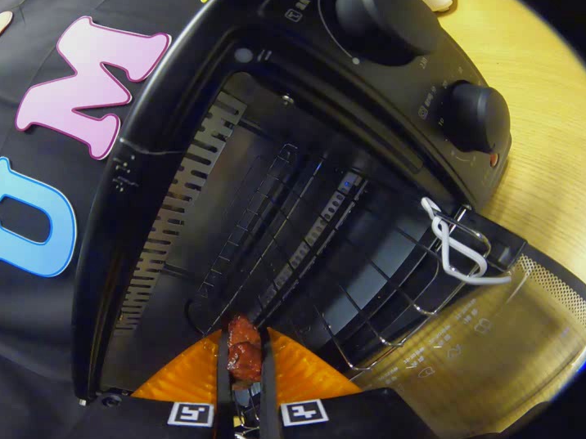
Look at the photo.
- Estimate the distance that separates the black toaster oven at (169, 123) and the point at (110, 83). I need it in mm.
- ~602 millimetres
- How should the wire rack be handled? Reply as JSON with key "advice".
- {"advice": "Check that it has cooled, then grip it by the edge and pull it gently."}
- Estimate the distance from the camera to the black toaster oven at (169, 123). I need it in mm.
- ~60 millimetres
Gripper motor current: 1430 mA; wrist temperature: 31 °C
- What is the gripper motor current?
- The gripper motor current is 1430 mA.
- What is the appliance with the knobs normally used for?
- Toasting or heating food.
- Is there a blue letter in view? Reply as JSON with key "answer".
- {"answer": "yes"}
